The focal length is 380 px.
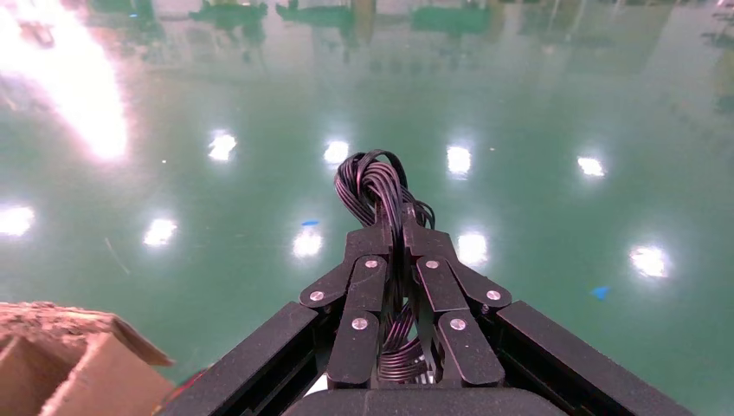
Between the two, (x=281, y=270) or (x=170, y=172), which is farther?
(x=170, y=172)

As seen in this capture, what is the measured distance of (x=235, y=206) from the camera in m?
2.07

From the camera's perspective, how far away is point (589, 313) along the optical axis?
1583 millimetres

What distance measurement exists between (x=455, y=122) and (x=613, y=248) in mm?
1392

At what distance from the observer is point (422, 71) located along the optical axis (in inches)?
138.64

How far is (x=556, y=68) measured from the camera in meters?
3.62

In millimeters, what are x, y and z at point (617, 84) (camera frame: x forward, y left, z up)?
(3335, -2211, 1135)

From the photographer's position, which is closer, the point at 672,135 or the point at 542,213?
the point at 542,213

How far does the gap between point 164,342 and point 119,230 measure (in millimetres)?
775

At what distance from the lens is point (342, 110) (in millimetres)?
2930

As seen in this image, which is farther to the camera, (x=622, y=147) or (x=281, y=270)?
(x=622, y=147)

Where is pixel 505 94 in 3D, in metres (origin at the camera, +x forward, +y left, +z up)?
(3.180, -1.144, 0.995)

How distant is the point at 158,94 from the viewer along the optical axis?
3094 mm

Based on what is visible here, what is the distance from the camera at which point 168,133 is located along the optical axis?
103.80 inches

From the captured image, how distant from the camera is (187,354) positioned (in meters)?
1.44

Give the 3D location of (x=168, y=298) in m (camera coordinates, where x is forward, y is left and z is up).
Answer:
(1.625, 0.871, -0.375)

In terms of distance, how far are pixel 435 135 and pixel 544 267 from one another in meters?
1.25

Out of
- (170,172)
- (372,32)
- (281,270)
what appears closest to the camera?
(281,270)

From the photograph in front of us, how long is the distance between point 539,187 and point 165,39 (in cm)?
409.1

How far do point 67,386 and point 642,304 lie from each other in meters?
1.96

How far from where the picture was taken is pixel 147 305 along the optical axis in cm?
159.8

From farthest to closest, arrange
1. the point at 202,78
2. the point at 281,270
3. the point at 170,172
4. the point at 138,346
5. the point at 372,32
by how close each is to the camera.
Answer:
the point at 372,32
the point at 202,78
the point at 170,172
the point at 281,270
the point at 138,346

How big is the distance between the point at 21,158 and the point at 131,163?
711mm
